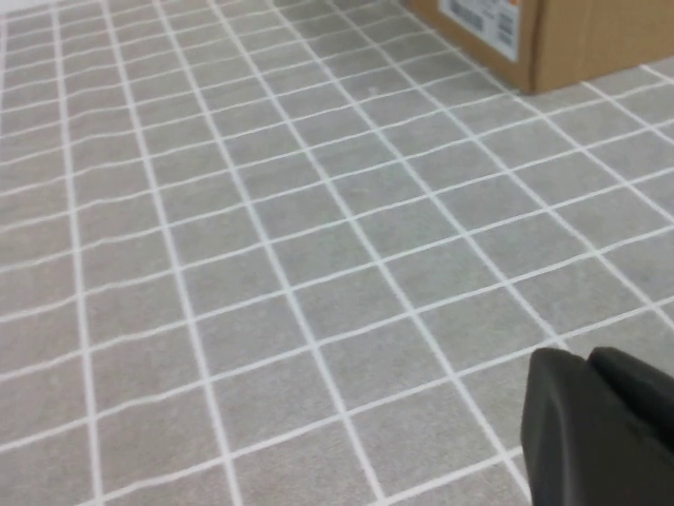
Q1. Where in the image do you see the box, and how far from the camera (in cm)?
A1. (x=548, y=36), 40 centimetres

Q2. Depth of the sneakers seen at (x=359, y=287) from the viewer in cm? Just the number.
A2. sneakers not found

